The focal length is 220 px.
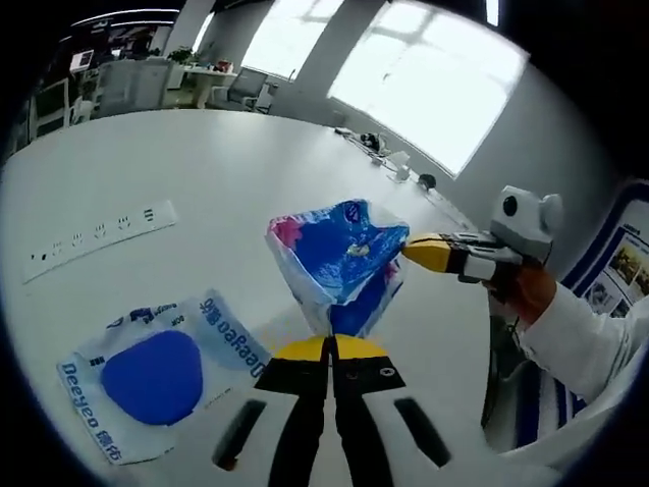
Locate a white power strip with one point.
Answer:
(100, 238)

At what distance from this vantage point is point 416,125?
1.763 metres

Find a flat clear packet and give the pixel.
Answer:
[151,374]

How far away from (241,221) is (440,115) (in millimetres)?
2138

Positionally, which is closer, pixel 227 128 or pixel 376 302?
pixel 376 302

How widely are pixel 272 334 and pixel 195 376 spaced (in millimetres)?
97

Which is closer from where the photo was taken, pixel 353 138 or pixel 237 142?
pixel 237 142

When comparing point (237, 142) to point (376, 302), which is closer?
point (376, 302)

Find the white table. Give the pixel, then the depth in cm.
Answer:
(202, 171), 34.7 cm

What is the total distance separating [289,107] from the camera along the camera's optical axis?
2.485m

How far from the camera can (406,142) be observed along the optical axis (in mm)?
1846

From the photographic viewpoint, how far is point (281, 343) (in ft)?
0.676

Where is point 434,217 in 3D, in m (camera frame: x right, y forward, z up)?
(0.470, 0.831, 0.111)

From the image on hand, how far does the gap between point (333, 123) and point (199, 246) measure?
244.5 cm

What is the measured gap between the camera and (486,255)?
169mm

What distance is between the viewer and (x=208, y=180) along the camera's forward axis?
338 millimetres

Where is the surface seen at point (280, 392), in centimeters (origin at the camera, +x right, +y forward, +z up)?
(-1.7, 6.5, -5.6)

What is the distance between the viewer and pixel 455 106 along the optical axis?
4.748 feet

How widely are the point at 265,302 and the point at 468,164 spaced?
6.780 ft

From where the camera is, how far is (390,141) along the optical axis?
1930 mm
